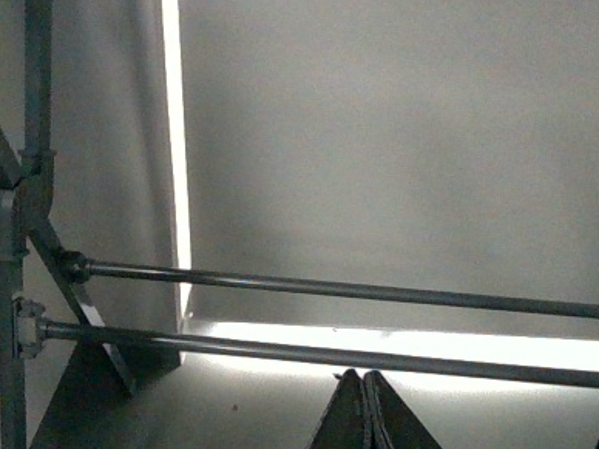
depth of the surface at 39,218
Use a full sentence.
The photo places the surface at 39,218 at a depth of 91.1 cm.
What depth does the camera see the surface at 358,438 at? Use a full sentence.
The estimated depth of the surface at 358,438 from the camera is 8.0 cm.
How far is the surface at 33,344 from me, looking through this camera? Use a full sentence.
The distance between the camera and the surface at 33,344 comes out to 91.0 cm.
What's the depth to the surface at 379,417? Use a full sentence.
Looking through the camera, the surface at 379,417 is about 8.4 cm away.
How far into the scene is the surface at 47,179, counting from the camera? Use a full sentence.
From the viewpoint of this photo, the surface at 47,179 is 91.7 cm away.
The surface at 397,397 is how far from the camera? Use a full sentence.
The range from the camera to the surface at 397,397 is 8.9 cm.
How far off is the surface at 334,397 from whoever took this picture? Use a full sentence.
The estimated depth of the surface at 334,397 from the camera is 8.9 cm.
